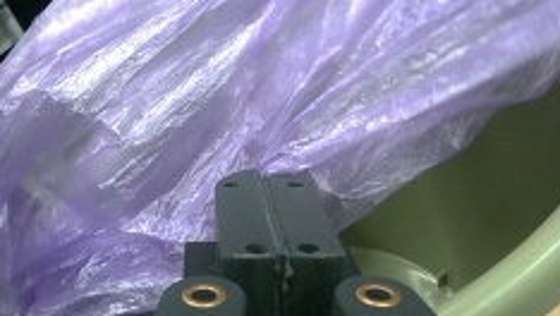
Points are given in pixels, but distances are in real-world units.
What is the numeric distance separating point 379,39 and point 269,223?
0.10m

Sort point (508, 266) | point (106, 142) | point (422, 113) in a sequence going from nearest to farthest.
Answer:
point (508, 266) → point (422, 113) → point (106, 142)

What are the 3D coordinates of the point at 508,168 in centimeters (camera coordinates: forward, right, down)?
(22.6, 9.3, 0.5)

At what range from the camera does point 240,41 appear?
0.19 metres

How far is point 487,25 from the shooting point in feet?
0.52

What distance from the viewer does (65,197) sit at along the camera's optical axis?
0.17 metres

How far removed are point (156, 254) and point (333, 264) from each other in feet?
0.28

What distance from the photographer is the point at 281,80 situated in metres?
0.18

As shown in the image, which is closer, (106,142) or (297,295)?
(297,295)

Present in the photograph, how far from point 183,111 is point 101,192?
39mm

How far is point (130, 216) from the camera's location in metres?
0.16

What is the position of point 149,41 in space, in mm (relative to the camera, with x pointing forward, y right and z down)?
(191, -48, -42)

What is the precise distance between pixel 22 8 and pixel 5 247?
2062 millimetres

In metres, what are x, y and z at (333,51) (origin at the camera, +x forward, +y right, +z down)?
(0.175, 0.017, -0.034)

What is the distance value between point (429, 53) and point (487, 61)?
0.057ft

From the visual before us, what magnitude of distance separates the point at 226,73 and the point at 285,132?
0.112 feet

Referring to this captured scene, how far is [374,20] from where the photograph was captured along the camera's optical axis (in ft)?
0.57

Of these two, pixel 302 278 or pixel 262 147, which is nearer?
pixel 302 278

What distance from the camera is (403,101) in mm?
151

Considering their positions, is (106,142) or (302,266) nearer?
(302,266)

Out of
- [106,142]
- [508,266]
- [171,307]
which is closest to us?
[171,307]

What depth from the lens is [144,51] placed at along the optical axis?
18.9 cm

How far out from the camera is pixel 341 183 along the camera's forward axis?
0.15 meters
